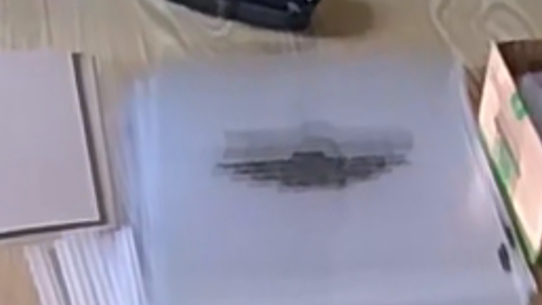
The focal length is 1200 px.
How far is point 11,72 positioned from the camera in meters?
0.795

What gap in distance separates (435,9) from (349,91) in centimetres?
12.7

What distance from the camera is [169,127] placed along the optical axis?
2.459ft

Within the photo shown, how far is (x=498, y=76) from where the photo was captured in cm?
70.4

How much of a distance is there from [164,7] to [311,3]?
10.6cm

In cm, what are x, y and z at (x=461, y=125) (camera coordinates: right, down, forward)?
(12.0, -1.7, 75.2)

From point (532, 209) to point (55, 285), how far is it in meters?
0.267

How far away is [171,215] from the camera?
2.266 feet

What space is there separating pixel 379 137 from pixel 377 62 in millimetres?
92

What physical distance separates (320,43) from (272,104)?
0.092 meters

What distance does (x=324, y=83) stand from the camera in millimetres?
795

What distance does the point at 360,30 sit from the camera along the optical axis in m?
0.851

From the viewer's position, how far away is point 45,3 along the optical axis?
2.804 ft

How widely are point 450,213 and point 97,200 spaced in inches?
8.12

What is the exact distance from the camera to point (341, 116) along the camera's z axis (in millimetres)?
758

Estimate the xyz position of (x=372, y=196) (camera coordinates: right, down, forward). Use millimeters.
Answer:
(61, 26, 712)

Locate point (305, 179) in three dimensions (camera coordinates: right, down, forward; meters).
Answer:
(0.021, 0.016, 0.722)

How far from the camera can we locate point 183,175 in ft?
2.350
